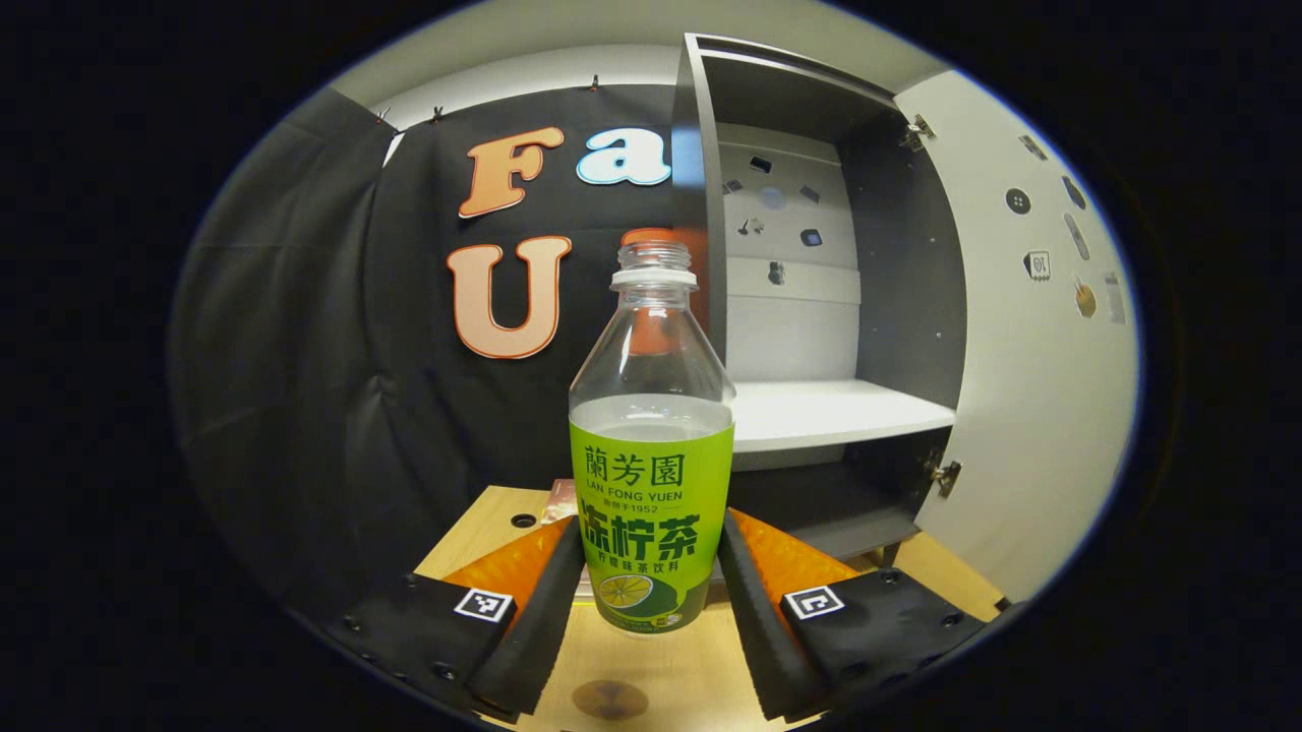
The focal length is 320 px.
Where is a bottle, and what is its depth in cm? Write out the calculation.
Location: (653, 389)
Opposite edges: (571, 438), (732, 438)
Apparent span = 732 - 571 = 161 px
True span ~ 5.5 cm
Depth = focal length * true span / apparent span = 320 * 5.5 / 161 = 10.9 cm
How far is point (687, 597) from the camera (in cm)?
10.8
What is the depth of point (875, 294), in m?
0.49
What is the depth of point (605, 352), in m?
0.11
